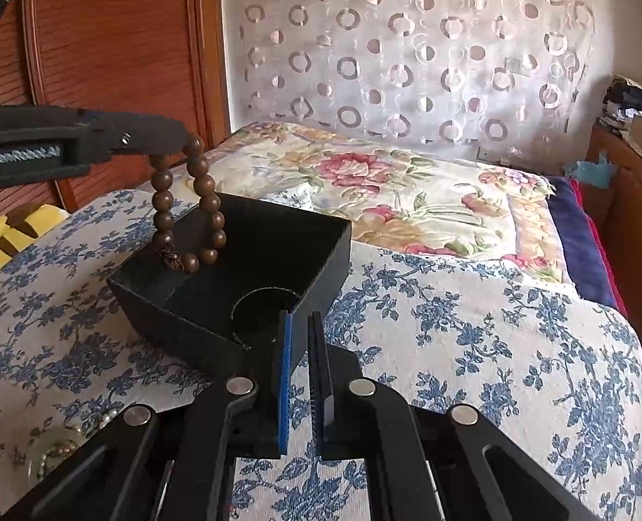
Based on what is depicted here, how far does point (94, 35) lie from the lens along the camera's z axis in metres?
0.628

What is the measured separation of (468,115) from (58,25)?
202.2 centimetres

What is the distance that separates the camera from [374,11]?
1.490 meters

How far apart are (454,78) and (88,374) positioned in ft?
6.729

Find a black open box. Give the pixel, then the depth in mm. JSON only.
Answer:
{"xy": [301, 250], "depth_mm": 259}

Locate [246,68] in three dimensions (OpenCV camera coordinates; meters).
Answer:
(-0.505, -1.329, 1.956)

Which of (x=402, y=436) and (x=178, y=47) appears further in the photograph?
(x=178, y=47)

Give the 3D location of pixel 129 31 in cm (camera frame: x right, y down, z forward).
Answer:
(-61.9, -74.9, 74.2)

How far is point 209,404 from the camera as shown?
7.1cm

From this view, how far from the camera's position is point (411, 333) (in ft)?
0.746

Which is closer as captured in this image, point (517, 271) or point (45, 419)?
point (45, 419)

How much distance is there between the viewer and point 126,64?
794 millimetres

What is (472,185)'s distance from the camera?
3.448 feet

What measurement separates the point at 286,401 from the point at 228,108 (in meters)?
2.495

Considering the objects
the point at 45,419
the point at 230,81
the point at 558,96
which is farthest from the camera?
the point at 230,81

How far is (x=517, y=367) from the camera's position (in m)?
0.196

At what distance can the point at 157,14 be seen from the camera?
0.810 m

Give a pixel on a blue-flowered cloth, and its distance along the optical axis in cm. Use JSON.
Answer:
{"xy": [461, 351], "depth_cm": 21.2}

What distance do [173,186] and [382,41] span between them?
1524mm

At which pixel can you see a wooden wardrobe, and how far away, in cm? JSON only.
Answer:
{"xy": [98, 15], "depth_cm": 60.5}
